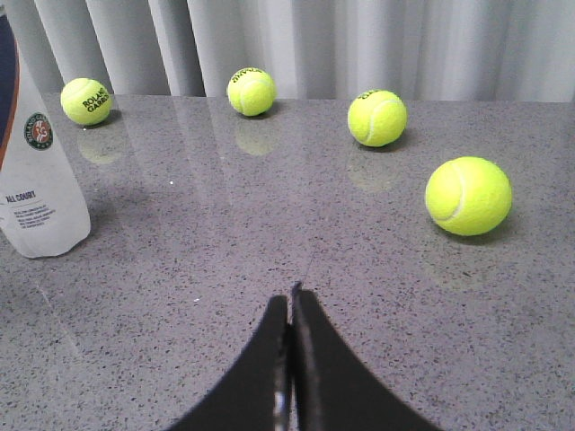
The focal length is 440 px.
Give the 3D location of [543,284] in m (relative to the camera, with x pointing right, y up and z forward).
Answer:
(0.192, -0.059, 0.331)

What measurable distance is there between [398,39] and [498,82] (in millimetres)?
154

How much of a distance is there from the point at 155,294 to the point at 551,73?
22.30 inches

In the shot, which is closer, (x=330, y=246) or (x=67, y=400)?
(x=67, y=400)

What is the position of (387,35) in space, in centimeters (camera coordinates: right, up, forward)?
(14.2, 23.5, 61.5)

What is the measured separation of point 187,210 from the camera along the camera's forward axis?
17.88 inches

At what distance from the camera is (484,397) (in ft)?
0.87

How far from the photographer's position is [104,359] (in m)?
0.31

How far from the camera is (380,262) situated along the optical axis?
1.198 ft

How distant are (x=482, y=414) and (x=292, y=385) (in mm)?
213

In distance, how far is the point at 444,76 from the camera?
63.3cm

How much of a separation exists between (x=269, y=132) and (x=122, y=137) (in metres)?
0.21

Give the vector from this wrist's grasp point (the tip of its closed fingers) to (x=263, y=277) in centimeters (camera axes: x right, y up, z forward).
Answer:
(-2.0, -2.8, 24.6)

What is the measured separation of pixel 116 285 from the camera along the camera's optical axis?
0.37 metres

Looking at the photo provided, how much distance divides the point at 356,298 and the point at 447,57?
1.411 ft

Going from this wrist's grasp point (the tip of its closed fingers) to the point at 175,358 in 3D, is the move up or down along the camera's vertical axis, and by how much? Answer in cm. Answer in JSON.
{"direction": "down", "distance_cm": 7.4}

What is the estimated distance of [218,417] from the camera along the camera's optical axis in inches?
2.54

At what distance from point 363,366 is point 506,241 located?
34.0 cm

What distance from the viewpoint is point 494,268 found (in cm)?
34.8

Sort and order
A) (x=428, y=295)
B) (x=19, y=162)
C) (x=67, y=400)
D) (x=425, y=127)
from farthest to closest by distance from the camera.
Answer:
(x=425, y=127)
(x=19, y=162)
(x=428, y=295)
(x=67, y=400)

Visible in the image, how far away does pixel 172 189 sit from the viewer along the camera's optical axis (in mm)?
493

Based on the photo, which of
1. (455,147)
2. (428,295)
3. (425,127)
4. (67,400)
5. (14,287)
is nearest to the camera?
(67,400)

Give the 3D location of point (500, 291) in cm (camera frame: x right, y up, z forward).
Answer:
(15.9, -6.4, 32.9)

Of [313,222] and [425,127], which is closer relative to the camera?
[313,222]

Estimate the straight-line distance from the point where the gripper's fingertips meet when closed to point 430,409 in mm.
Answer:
188

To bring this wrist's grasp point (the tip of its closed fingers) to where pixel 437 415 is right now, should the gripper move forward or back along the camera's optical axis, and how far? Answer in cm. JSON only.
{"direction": "forward", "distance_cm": 14.1}

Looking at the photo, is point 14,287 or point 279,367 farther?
point 14,287
